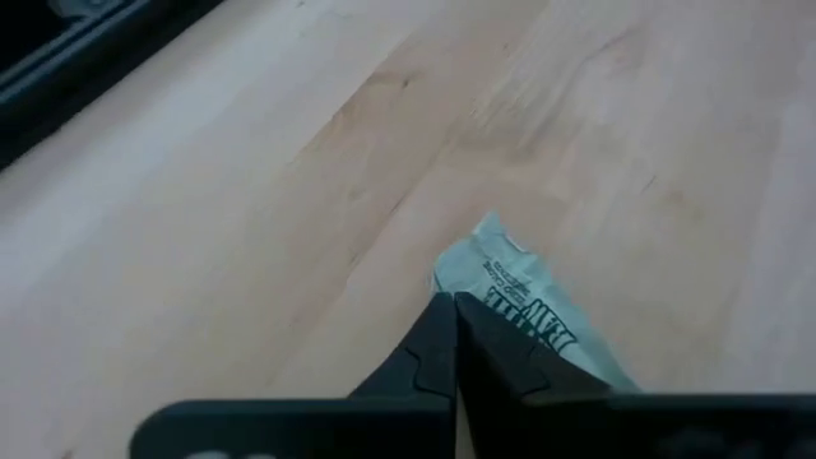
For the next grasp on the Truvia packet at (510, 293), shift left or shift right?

Pretty sure it's right.

